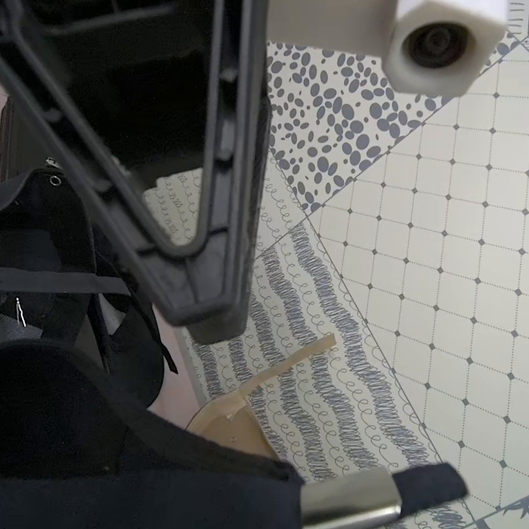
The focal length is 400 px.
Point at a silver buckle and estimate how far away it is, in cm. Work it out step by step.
Location: (350, 503)
Edge pixels: (301, 515), (399, 492)
Span in pixels = √((399 - 301)² + (515 - 492)²) = 101 px
Physical span ≈ 1.9 cm
Depth = focal length × physical span / span in pixels = 400 × 1.9 / 101 = 7.5 cm
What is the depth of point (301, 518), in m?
0.077
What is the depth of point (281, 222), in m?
0.611
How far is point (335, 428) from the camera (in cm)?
51.9
